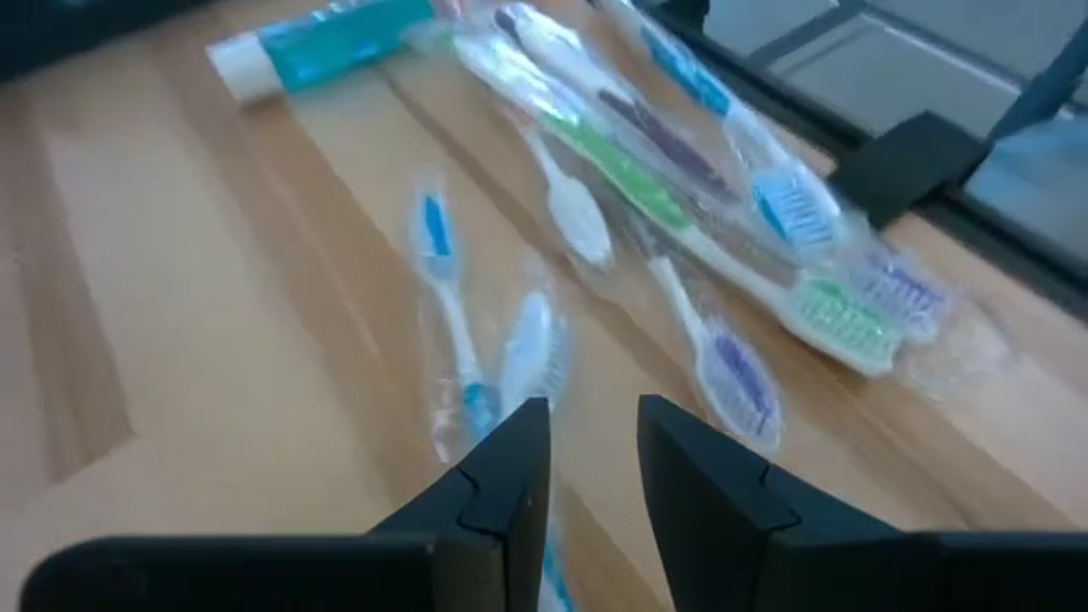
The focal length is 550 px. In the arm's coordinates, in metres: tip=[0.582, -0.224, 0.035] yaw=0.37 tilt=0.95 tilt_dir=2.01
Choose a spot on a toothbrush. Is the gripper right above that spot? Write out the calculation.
Toothbrush: pixel (731, 373)
Where the gripper would land: (603, 467)
Gap right in the picture ≈ 0.033 m
Gap up in the picture ≈ 0.018 m
Picture right, in the arm's axes = (cos(yaw), sin(yaw)) = (cos(0.37), sin(0.37)) = (0.932, 0.362)
Picture up, in the arm's axes = (-sin(yaw), cos(yaw)) = (-0.362, 0.932)
Move = gap right × picture right + gap up × picture up = 0.033 × (0.932, 0.362) + 0.018 × (-0.362, 0.932) = (0.024, 0.029) m
Target = tip + move = (0.582, -0.224) + (0.024, 0.029) = (0.606, -0.195) m
Distance to move = √(0.024² + 0.029²) = 0.038 m
Lined up (within 0.02 m)? 0.038 ≥ 0.02, so no
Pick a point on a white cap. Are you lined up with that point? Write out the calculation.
White cap: pixel (240, 58)
Where the gripper would land: (603, 467)
Gap right in the picture ≈ -0.132 m
Gap up in the picture ≈ 0.160 m
Picture right, in the arm's axes = (cos(yaw), sin(yaw)) = (cos(0.37), sin(0.37)) = (0.932, 0.362)
Picture up, in the arm's axes = (-sin(yaw), cos(yaw)) = (-0.362, 0.932)
Move = gap right × picture right + gap up × picture up = -0.132 × (0.932, 0.362) + 0.160 × (-0.362, 0.932) = (-0.181, 0.101) m
Target = tip + move = (0.582, -0.224) + (-0.181, 0.101) = (0.401, -0.123) m
Distance to move = √((-0.181)² + 0.101²) = 0.207 m
Lined up (within 0.02 m)? 0.207 ≥ 0.02, so no
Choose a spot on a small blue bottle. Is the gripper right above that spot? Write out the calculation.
Small blue bottle: pixel (284, 56)
Where the gripper would land: (603, 467)
Gap right in the picture ≈ -0.118 m
Gap up in the picture ≈ 0.166 m
Picture right, in the arm's axes = (cos(yaw), sin(yaw)) = (cos(0.37), sin(0.37)) = (0.932, 0.362)
Picture up, in the arm's axes = (-sin(yaw), cos(yaw)) = (-0.362, 0.932)
Move = gap right × picture right + gap up × picture up = -0.118 × (0.932, 0.362) + 0.166 × (-0.362, 0.932) = (-0.170, 0.112) m
Target = tip + move = (0.582, -0.224) + (-0.170, 0.112) = (0.412, -0.112) m
Distance to move = √((-0.170)² + 0.112²) = 0.204 m
Lined up (within 0.02 m)? 0.204 ≥ 0.02, so no
